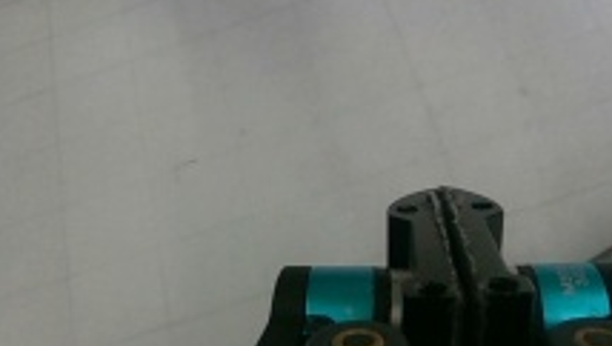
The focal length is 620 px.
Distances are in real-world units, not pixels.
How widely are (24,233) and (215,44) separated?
0.070 metres

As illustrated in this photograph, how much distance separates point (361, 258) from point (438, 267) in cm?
6.4

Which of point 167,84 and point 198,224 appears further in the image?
point 167,84

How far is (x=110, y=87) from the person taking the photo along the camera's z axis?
18.1cm

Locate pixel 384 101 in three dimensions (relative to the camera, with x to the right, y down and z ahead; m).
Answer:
(0.020, -0.018, 0.155)

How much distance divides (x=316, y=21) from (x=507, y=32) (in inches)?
2.02

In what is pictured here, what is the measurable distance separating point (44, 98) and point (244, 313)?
91 millimetres

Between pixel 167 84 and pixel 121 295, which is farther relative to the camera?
pixel 167 84

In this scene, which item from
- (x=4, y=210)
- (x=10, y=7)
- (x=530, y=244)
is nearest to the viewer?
(x=530, y=244)

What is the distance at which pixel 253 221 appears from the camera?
5.90 inches

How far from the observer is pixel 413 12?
0.544 ft

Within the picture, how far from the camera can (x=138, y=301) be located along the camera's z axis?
148 mm

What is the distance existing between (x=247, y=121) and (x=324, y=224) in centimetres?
3.7

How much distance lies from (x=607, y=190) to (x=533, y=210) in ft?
0.055

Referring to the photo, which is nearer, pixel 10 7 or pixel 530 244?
pixel 530 244

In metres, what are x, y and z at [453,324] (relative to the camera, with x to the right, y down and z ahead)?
(0.017, 0.017, 0.069)

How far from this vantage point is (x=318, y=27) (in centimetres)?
17.2

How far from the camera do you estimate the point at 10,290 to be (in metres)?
0.159

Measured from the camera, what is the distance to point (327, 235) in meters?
0.143

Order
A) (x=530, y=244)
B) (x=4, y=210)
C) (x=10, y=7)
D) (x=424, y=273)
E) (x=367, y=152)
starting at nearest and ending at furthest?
(x=424, y=273) → (x=530, y=244) → (x=367, y=152) → (x=4, y=210) → (x=10, y=7)

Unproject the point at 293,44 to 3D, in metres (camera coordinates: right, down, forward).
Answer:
(-0.003, -0.034, 0.171)

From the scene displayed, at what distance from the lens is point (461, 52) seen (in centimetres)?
15.6

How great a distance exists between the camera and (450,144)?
5.72 inches
